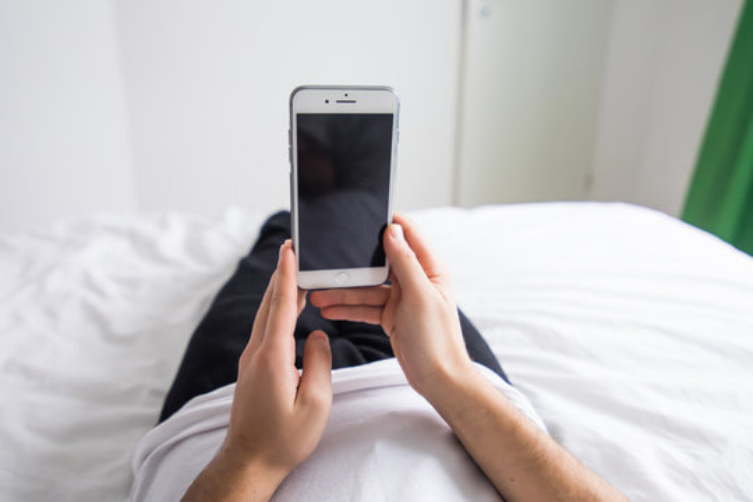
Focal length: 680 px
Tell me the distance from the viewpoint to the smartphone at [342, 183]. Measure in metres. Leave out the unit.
0.511

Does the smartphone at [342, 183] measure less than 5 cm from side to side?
No.

